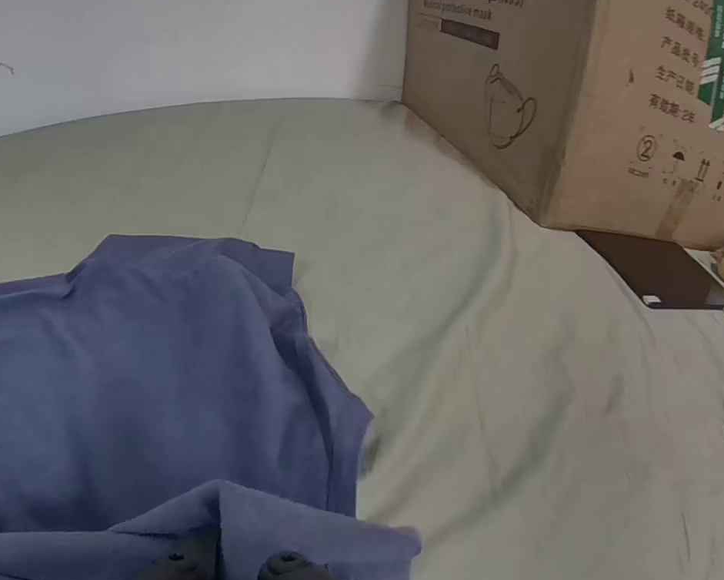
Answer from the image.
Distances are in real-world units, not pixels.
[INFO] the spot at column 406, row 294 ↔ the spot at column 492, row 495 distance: 194 mm
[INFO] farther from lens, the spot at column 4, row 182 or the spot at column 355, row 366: The spot at column 4, row 182
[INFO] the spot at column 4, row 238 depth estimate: 403 mm
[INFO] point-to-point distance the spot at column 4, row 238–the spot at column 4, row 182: 223 mm
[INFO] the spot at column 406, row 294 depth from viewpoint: 399 mm
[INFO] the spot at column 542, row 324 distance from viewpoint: 399 mm
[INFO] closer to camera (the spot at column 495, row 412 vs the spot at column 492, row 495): The spot at column 492, row 495
